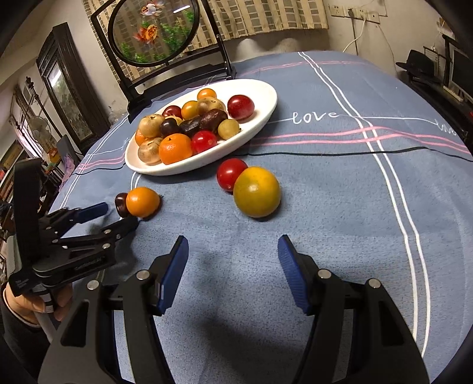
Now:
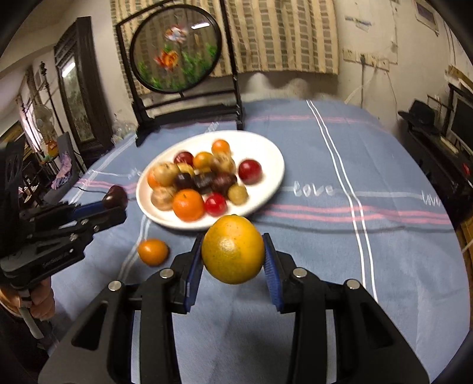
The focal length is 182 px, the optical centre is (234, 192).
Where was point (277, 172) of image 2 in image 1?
[270, 103]
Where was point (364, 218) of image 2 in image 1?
[378, 138]
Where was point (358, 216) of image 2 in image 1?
[372, 137]
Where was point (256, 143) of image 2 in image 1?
[245, 85]
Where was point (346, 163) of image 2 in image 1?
[346, 93]
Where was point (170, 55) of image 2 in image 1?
[149, 30]
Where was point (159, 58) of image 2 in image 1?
[139, 34]
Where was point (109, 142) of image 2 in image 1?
hidden
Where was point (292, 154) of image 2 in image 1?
[287, 92]
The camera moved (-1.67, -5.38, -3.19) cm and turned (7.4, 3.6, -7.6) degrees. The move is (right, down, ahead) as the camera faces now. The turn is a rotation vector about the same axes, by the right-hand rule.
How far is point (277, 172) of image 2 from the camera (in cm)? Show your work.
Same point in image 1: (270, 103)
Lens distortion: too large to triangulate
Depth: about 26.6 cm
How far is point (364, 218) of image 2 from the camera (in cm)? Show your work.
Same point in image 1: (378, 138)
Lens distortion: too large to triangulate
Depth: about 19.8 cm
